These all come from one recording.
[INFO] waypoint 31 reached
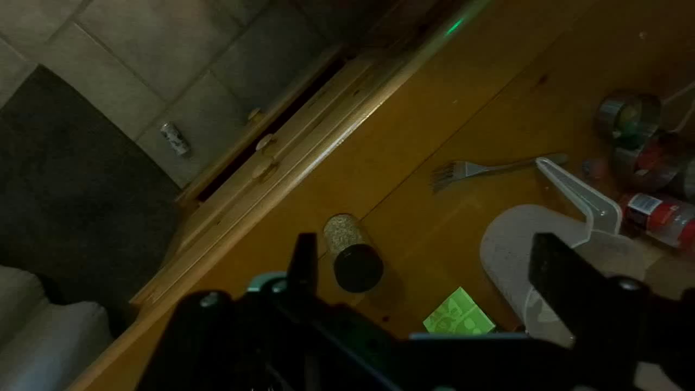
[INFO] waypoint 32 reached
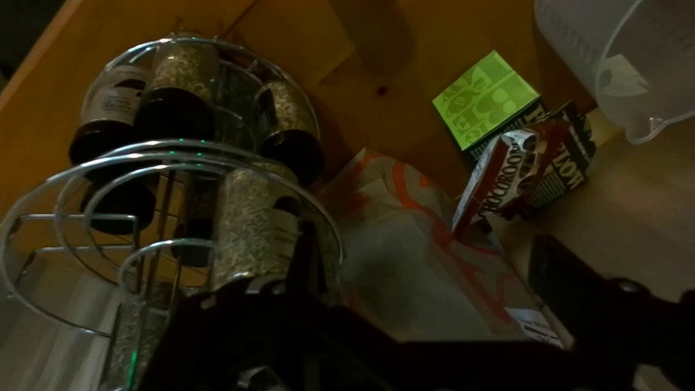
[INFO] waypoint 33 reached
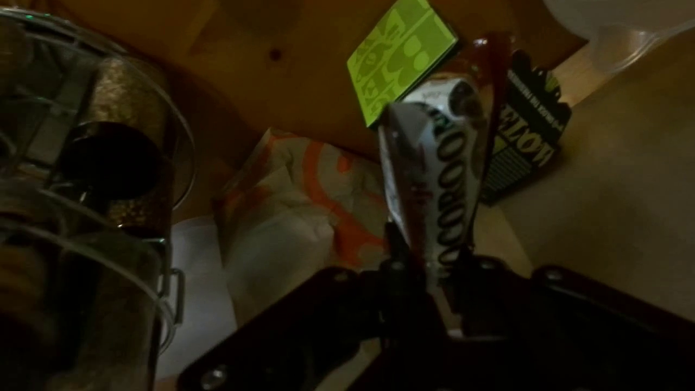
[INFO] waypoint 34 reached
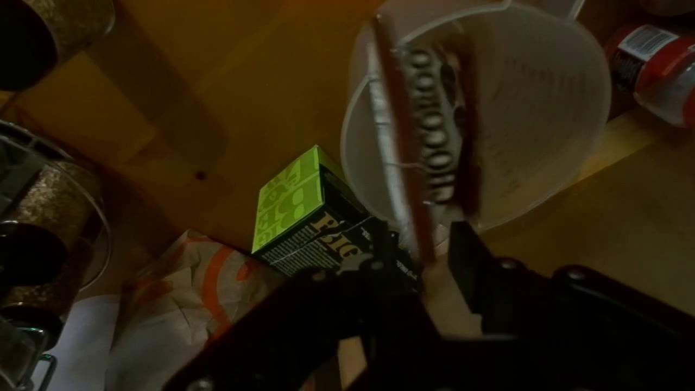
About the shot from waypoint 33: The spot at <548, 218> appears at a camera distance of 28.2 centimeters.
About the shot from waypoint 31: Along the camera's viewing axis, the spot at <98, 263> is 125.5 centimeters out.
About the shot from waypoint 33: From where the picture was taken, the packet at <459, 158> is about 10.1 centimeters away.
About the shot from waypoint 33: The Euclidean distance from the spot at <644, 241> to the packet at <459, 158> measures 20.1 centimeters.
